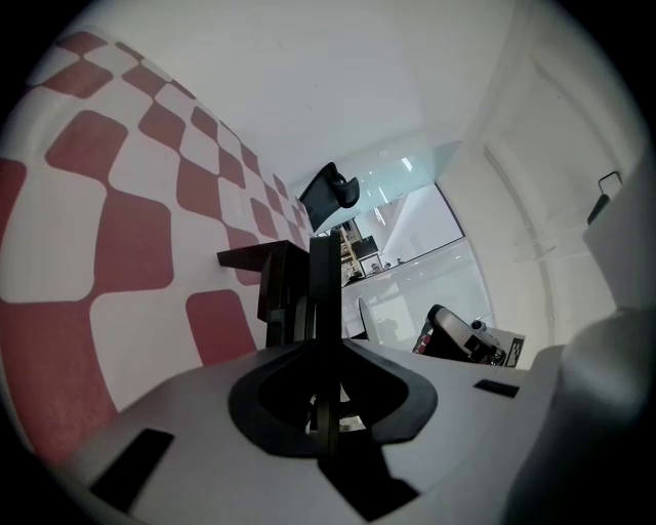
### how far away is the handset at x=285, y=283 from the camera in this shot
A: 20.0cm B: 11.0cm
B

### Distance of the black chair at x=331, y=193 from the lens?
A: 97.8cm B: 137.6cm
A

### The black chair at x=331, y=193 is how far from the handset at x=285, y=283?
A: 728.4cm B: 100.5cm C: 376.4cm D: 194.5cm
B

